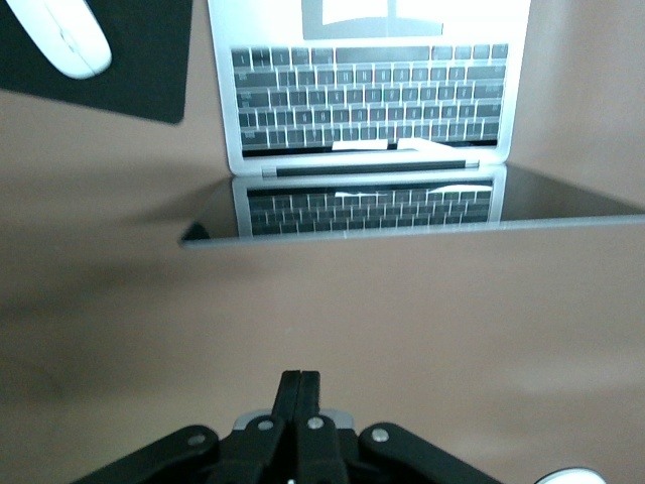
[request] farther from camera: pixel (443, 388) or the screen at (403, 208)?
[reply] Pixel (443, 388).
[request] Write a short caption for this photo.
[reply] Gripper facing a laptop on a desk
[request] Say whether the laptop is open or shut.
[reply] The laptop is open.
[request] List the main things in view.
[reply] laptop, white mouse, dark mouse pad, black gripper, table
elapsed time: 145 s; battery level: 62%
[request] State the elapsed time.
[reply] The elapsed time is 145 s.
[request] Find the real distance, not the image one, between pixel (443, 388) and the screen at (403, 208).
[reply] 36 cm.
